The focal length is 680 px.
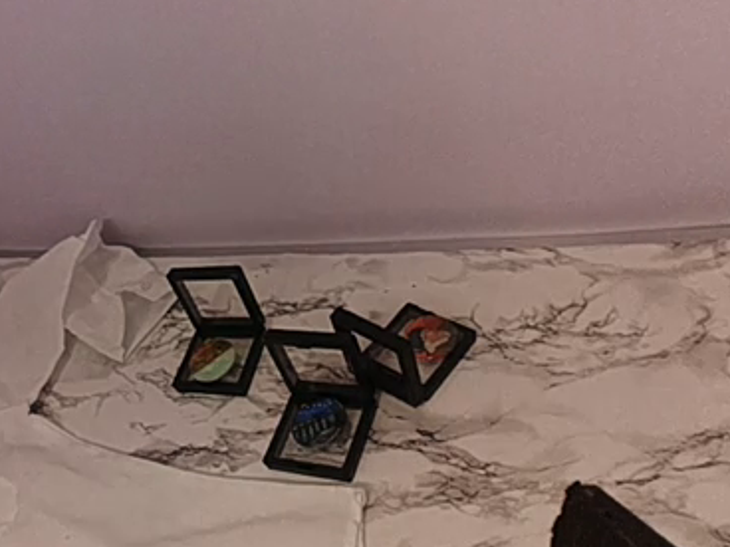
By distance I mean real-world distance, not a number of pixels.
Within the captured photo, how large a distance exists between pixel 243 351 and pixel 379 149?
0.699 ft

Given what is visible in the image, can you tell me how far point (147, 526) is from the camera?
0.476m

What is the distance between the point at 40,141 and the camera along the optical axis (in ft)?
2.244

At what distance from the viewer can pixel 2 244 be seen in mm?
837

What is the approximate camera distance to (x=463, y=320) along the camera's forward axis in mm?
564

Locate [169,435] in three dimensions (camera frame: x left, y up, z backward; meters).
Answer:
(0.159, -0.137, -0.544)

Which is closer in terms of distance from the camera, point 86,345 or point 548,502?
point 548,502

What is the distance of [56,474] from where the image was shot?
1.716 ft

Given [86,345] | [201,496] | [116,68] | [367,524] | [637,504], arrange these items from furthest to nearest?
[86,345]
[116,68]
[201,496]
[367,524]
[637,504]

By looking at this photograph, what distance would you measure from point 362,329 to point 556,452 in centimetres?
16.3

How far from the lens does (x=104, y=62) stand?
1.935 ft

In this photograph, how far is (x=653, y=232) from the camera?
1.883 ft

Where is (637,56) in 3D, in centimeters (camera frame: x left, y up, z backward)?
(-21.3, 15.8, -48.0)

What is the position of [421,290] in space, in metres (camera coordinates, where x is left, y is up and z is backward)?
(-0.049, -0.015, -0.600)

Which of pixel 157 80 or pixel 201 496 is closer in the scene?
pixel 201 496

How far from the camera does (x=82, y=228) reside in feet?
2.536

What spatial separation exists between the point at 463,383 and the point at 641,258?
19.1cm

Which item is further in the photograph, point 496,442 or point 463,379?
point 463,379

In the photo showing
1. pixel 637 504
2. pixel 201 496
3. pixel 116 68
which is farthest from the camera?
pixel 116 68

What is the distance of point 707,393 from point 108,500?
1.505 ft

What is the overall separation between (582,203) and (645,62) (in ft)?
0.478

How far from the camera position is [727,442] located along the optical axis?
1.382ft

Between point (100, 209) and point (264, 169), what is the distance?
230 mm
